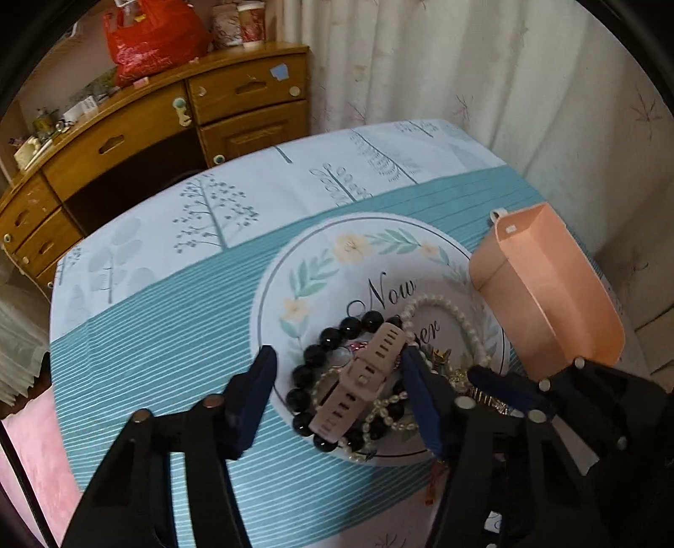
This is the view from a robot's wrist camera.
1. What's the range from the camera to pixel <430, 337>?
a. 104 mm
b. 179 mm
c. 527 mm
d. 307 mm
b. 179 mm
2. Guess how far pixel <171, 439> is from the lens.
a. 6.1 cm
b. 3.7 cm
a. 6.1 cm
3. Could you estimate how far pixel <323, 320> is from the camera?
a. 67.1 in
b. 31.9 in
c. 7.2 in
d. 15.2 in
c. 7.2 in
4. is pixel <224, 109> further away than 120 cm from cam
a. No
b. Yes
a. No
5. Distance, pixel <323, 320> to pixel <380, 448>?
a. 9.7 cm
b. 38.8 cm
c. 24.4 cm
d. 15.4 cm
a. 9.7 cm
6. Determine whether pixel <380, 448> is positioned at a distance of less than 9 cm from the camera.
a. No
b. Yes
a. No
